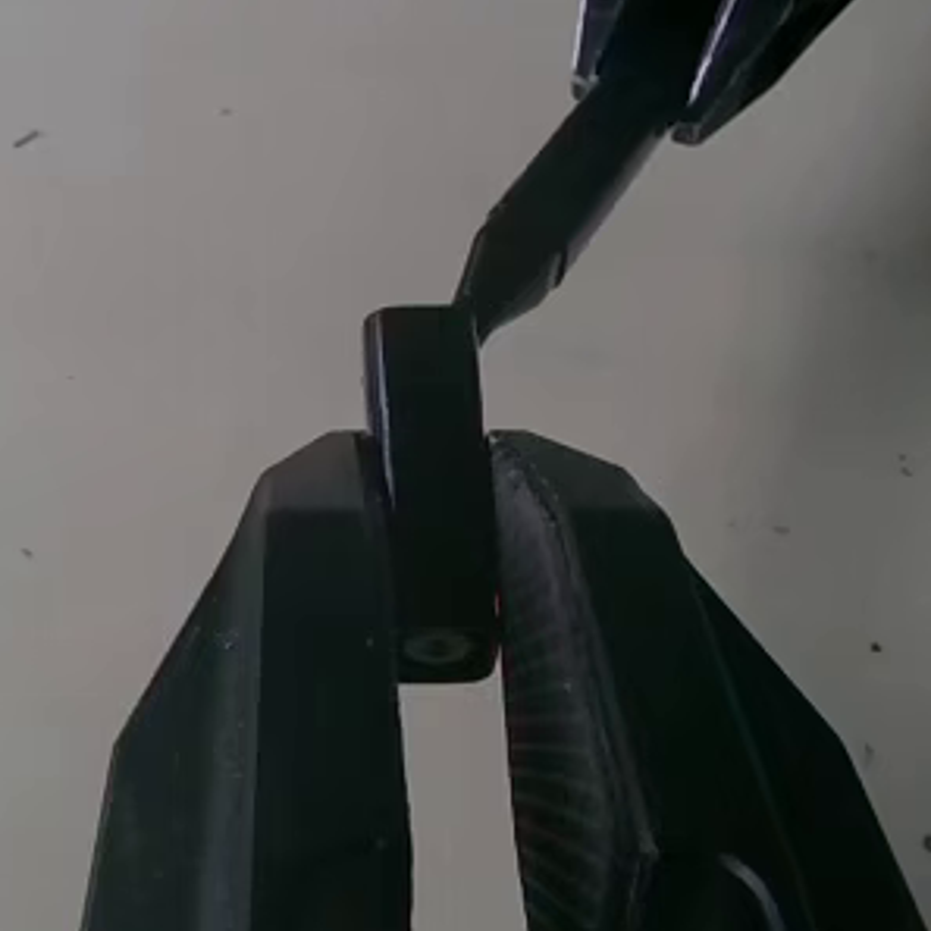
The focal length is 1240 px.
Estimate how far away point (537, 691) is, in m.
0.079
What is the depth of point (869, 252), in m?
0.167
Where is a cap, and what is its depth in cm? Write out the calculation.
Location: (431, 474)
Edges: (414, 308), (457, 682)
Apparent size = √((457 - 414)² + (682 - 308)²) = 376 px
Physical size ≈ 3.1 cm
Depth = focal length × physical size / apparent size = 1240 × 3.1 / 376 = 10.2 cm
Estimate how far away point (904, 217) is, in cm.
17.2
